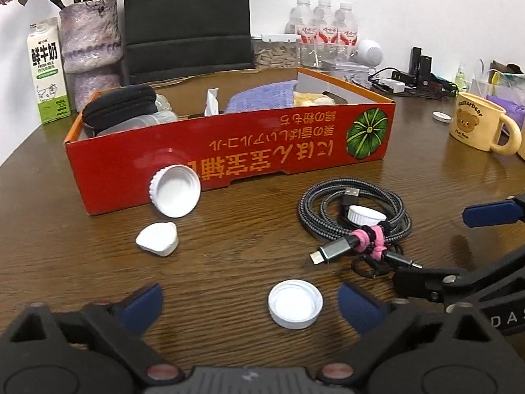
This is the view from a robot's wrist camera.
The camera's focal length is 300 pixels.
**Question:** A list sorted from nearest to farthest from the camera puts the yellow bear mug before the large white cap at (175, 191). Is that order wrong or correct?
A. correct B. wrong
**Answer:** B

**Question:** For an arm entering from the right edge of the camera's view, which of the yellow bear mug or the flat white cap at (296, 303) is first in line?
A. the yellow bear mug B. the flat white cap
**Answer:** A

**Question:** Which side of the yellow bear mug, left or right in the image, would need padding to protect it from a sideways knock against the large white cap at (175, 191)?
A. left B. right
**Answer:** A

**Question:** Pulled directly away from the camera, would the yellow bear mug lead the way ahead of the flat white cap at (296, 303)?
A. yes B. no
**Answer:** A

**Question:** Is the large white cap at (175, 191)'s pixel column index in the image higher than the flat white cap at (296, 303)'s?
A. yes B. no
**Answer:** B

